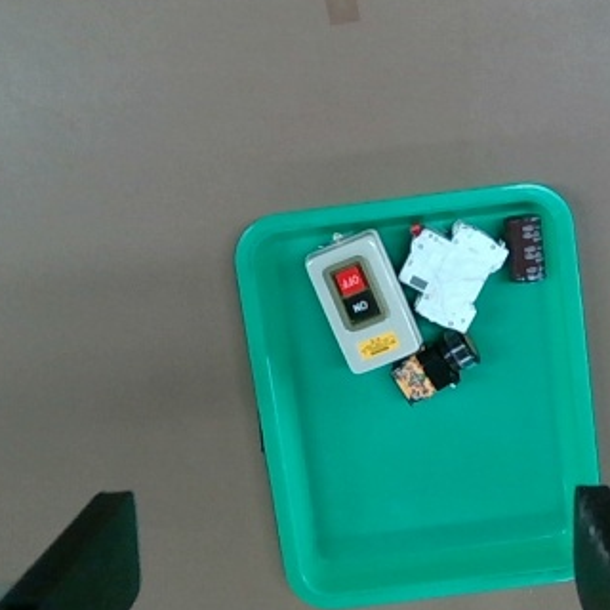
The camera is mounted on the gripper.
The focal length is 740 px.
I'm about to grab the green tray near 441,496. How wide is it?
About 26.4 cm.
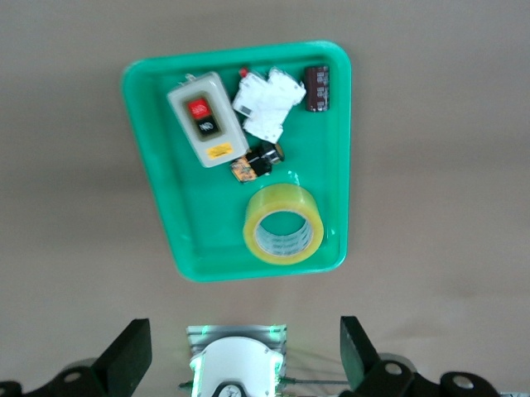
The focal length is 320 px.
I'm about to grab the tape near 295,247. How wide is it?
About 10.4 cm.
